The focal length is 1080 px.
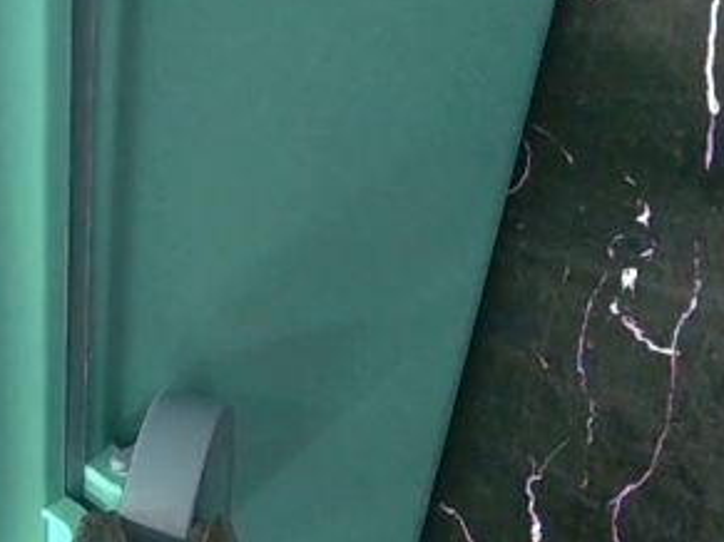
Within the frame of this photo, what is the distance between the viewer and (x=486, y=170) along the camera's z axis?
231 mm

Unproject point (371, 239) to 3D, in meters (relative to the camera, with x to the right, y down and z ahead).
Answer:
(0.001, -0.006, 0.209)

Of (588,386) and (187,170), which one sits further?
(588,386)

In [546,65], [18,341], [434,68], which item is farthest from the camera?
[546,65]

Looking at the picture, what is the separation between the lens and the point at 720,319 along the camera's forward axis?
224mm

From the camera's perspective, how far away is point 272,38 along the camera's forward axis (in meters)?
0.162

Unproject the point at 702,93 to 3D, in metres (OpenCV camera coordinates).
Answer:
(0.060, -0.032, 0.214)

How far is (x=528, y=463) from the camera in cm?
26.0

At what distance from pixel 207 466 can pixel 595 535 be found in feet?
0.436

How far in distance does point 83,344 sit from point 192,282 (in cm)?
2.3

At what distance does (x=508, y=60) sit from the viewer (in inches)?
8.70

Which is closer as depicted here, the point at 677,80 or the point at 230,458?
the point at 230,458

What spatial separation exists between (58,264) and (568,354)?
135 millimetres

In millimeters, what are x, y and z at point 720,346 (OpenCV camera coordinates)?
(69, 16, 225)

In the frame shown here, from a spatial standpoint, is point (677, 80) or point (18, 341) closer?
point (18, 341)

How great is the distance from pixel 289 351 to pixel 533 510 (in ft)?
0.309

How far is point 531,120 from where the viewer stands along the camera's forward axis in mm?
236

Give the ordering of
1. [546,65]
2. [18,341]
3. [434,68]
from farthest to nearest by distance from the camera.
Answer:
[546,65] → [434,68] → [18,341]

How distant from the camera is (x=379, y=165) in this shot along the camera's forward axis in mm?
201

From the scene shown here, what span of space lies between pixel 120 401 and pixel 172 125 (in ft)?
0.143

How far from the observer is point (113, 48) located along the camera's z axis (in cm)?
13.7

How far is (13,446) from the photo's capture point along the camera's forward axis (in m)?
0.150

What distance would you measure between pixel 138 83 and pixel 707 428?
14.5 cm
